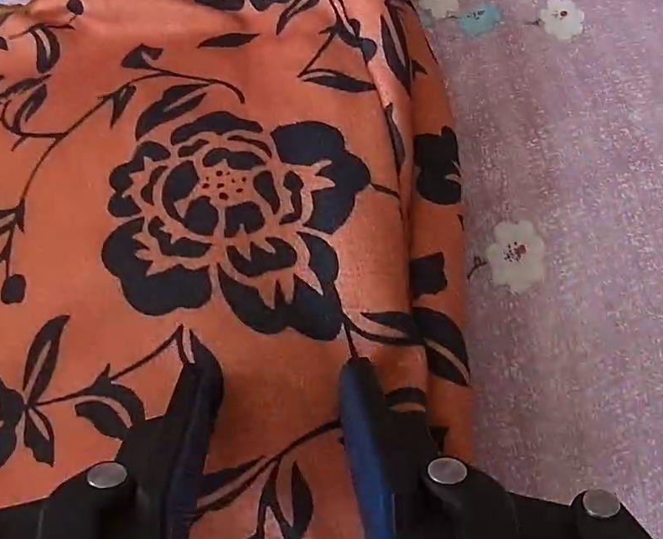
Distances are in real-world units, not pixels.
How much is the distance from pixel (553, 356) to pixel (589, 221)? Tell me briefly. About 4.8 centimeters.
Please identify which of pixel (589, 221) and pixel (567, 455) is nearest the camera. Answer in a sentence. Pixel (567, 455) sits closer.
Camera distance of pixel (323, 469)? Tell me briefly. Around 11.1 centimeters.
